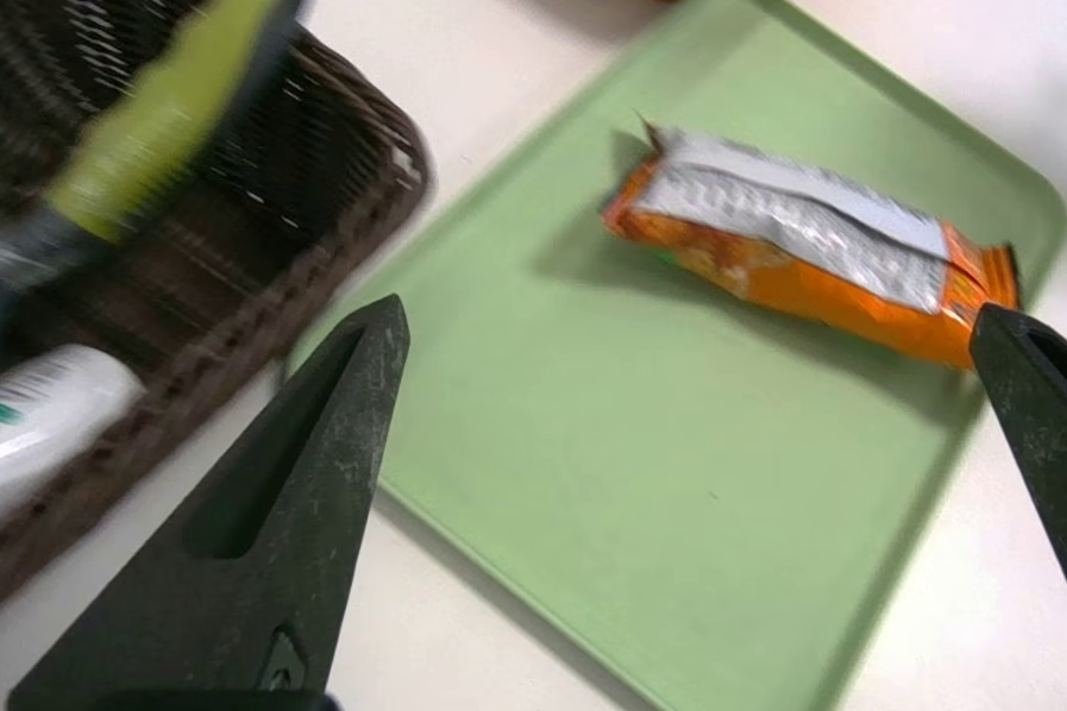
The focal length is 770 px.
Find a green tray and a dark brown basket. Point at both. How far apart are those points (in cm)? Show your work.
Green tray: at (669, 451), depth ≈ 34.8 cm
Dark brown basket: at (24, 5), depth ≈ 29.1 cm
Gap in the image plane ≈ 30.7 cm
Depth gap = 34.8 - 29.1 = 5.7 cm
Total distance = √(gap in the image plane² + depth gap²) = √(30.7² + 5.7²) = 31.2 cm
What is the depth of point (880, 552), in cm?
34.9
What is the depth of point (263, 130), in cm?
30.3
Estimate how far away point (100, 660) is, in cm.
6.3
